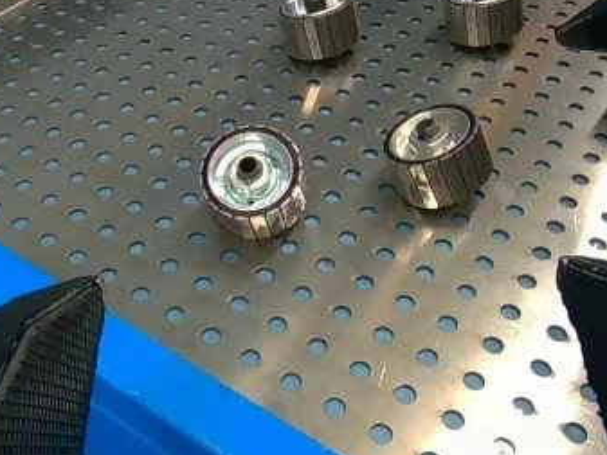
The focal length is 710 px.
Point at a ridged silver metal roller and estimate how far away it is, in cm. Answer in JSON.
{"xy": [436, 151], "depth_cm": 26.7}
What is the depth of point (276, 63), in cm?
34.7
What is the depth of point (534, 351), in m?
0.226
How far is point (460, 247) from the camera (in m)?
0.257
